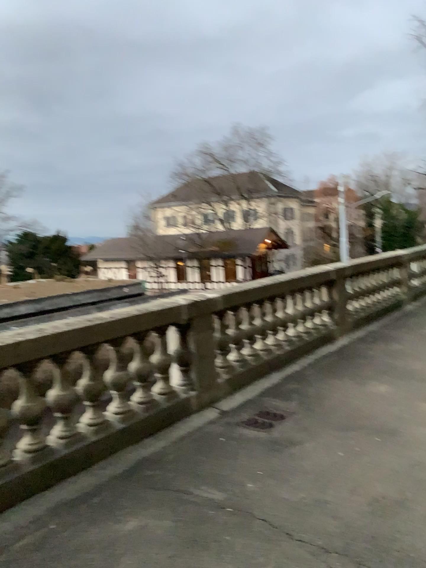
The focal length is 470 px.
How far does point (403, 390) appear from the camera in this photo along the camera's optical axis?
15.1ft

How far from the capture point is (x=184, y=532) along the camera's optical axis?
2598mm

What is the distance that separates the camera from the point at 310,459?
3.32 m

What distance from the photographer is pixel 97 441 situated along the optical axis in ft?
11.6

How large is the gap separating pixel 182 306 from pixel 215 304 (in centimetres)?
46

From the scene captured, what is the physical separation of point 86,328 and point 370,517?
7.16 feet

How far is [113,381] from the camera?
3.69 metres

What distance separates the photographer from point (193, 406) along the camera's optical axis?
4406mm

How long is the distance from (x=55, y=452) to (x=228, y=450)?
127 cm

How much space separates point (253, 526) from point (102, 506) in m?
0.99

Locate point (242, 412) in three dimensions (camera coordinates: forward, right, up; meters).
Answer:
(4.46, 0.28, -1.28)

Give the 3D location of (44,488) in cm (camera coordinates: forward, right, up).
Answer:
(318, -114, -142)

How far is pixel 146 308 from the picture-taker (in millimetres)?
3932

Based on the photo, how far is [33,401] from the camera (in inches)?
124

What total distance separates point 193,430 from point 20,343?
1747 millimetres

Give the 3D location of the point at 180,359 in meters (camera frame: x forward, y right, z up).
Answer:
(4.32, -0.30, -0.75)

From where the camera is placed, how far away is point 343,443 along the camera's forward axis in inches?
139
